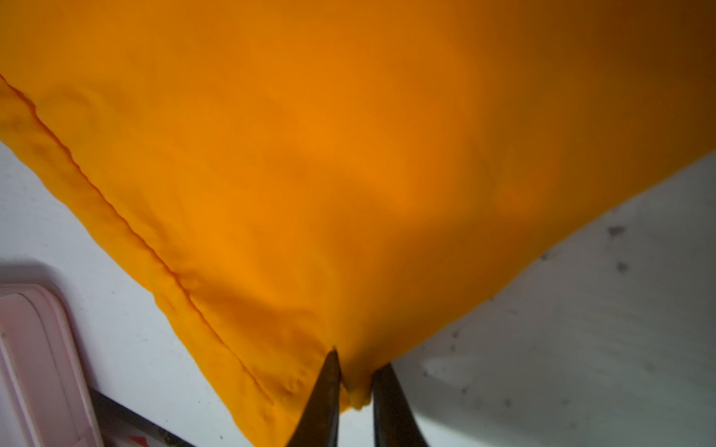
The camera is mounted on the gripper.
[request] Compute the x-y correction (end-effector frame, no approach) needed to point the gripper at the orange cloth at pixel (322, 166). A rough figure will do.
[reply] That's 1 centimeter left and 7 centimeters up.
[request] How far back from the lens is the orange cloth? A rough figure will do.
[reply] Roughly 8 centimeters.
